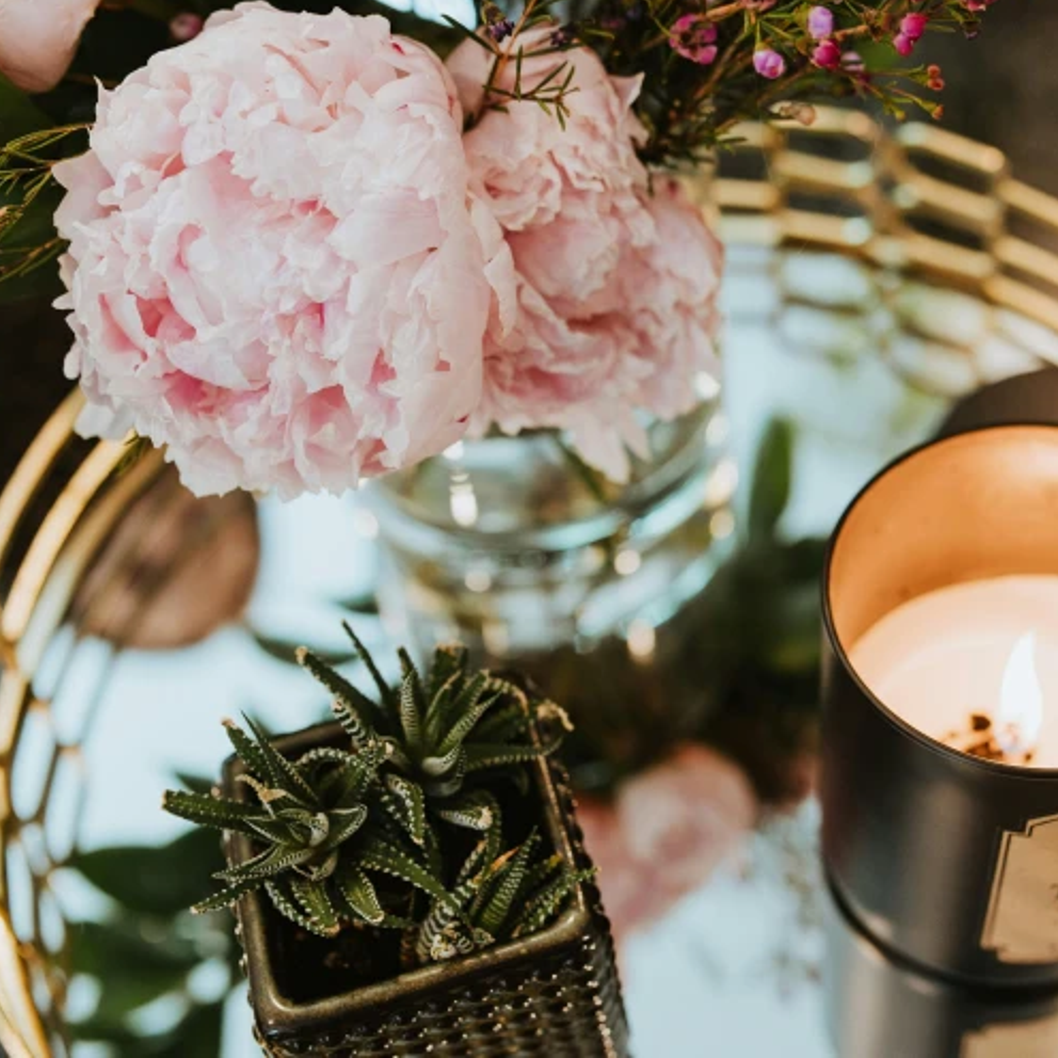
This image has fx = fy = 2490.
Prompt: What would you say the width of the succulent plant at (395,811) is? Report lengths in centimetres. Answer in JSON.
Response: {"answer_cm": 8.3}

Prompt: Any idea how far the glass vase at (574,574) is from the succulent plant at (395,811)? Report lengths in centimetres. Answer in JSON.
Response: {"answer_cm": 16.3}

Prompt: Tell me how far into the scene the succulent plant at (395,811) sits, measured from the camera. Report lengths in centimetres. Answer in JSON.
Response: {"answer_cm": 48.9}

